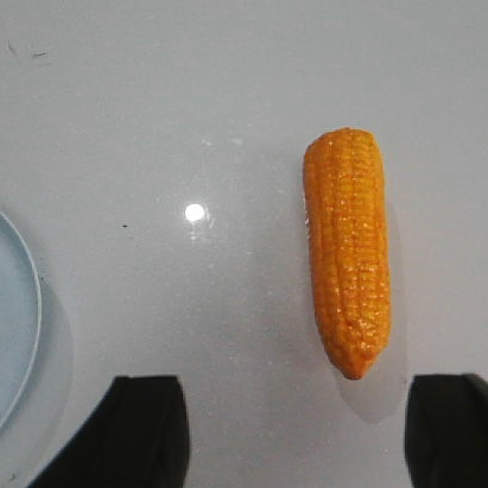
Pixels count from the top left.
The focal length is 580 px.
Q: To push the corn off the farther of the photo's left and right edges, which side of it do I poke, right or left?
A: right
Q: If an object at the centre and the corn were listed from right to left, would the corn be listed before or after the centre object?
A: before
